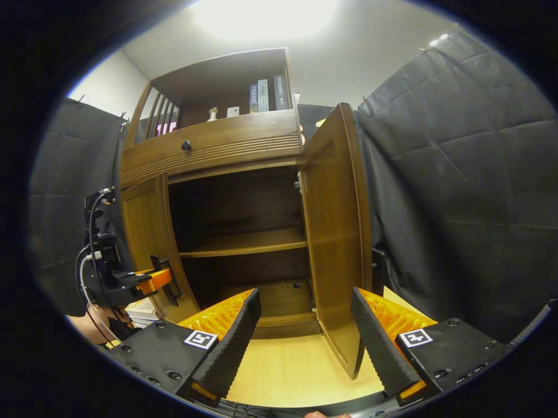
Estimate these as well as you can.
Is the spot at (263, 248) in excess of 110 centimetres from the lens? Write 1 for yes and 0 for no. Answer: 0
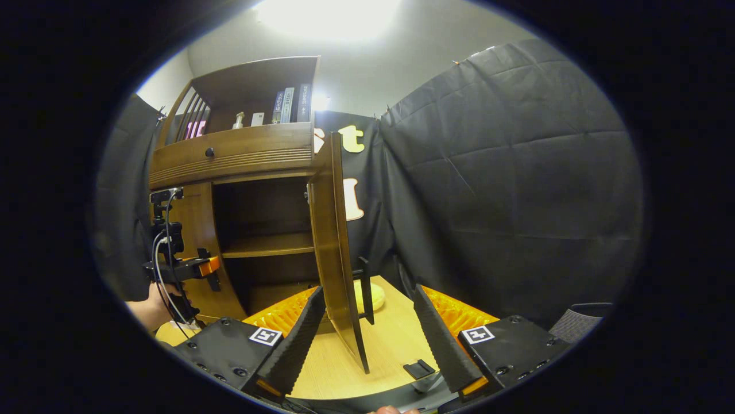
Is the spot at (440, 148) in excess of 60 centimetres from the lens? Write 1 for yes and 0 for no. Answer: 1
